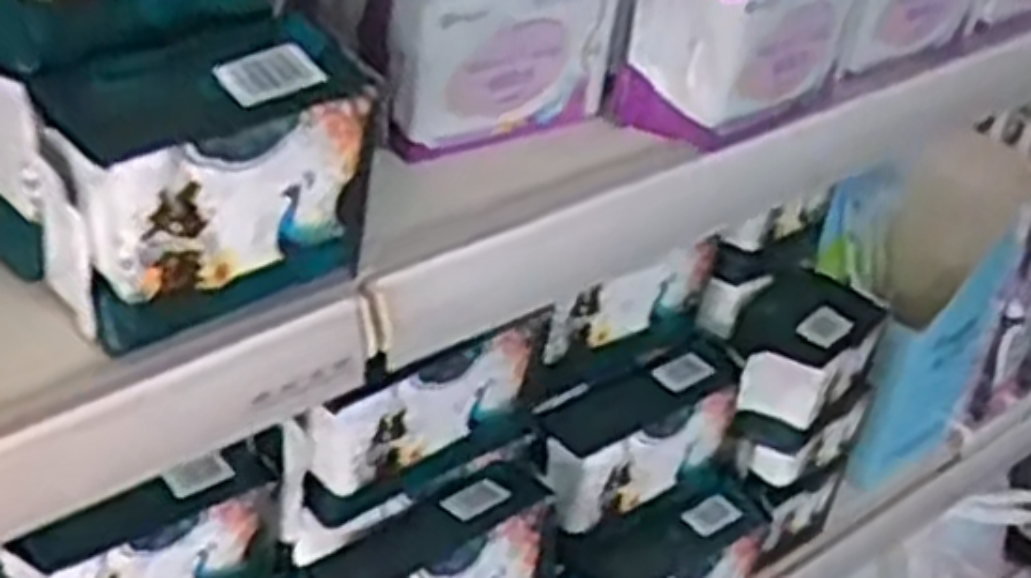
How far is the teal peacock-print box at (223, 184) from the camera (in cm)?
47.9
